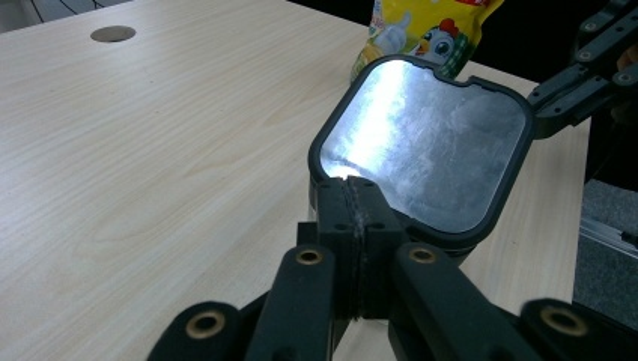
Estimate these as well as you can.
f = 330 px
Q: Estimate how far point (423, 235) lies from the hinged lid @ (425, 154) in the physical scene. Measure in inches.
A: approximately 1.9 in
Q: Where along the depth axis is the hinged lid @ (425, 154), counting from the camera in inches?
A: approximately 5.7 in
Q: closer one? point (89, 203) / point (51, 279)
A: point (51, 279)
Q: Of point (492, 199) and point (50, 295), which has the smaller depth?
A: point (492, 199)
